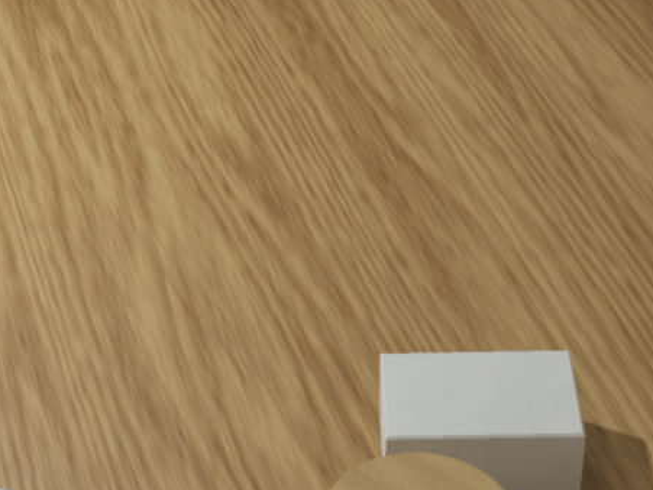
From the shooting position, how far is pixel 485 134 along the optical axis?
2.580 feet

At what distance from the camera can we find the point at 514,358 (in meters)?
0.632

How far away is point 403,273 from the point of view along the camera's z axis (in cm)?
71.5

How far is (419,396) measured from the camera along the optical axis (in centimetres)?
61.8

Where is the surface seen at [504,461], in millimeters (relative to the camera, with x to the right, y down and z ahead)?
(56, 68, 610)

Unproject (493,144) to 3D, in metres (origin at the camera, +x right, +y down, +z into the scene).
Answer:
(0.067, -0.041, 0.781)

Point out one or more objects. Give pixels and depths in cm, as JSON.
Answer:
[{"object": "box", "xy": [490, 416], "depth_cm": 61.0}]

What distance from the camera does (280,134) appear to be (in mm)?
788

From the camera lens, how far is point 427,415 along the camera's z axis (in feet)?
2.005

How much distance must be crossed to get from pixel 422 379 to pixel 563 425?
0.160 ft

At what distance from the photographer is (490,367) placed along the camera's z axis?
629 mm

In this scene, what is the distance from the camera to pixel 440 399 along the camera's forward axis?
2.024 feet
